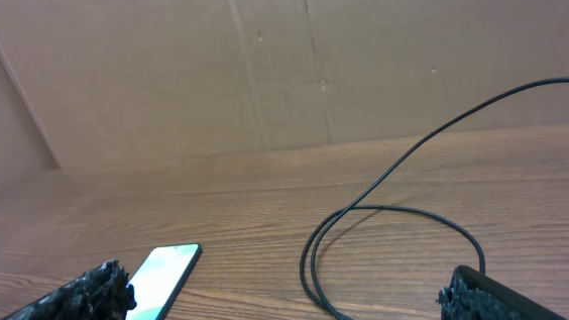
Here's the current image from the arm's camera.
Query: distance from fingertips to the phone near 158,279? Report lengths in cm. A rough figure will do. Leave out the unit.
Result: 35
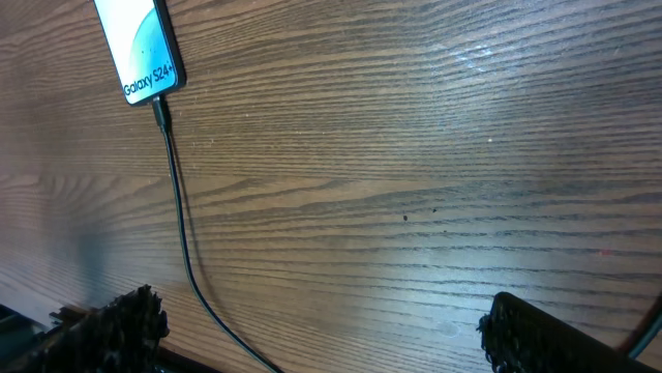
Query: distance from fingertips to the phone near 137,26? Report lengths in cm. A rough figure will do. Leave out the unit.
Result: 27
